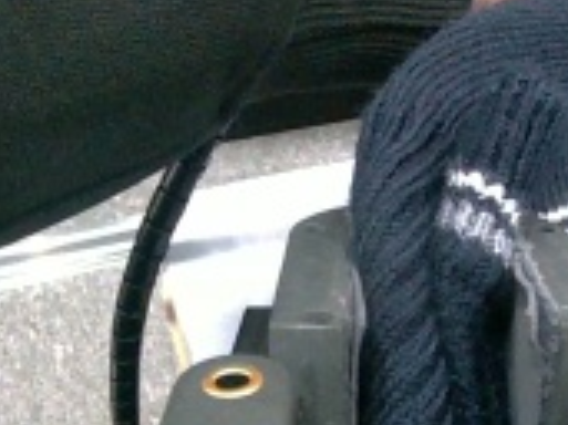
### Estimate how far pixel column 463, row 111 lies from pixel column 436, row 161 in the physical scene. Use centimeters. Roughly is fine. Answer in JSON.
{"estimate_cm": 1}

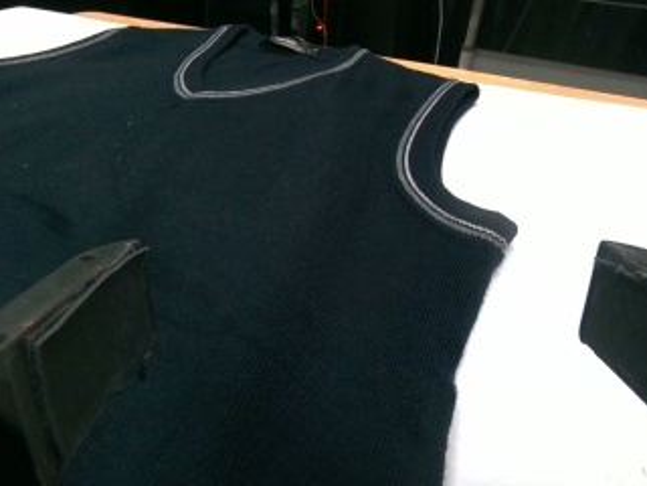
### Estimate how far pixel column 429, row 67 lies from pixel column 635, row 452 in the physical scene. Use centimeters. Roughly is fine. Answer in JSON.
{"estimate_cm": 43}

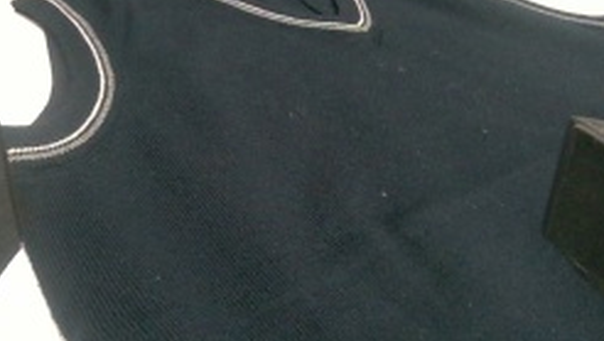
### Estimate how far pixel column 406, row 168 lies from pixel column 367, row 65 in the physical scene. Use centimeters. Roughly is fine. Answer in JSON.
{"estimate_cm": 10}

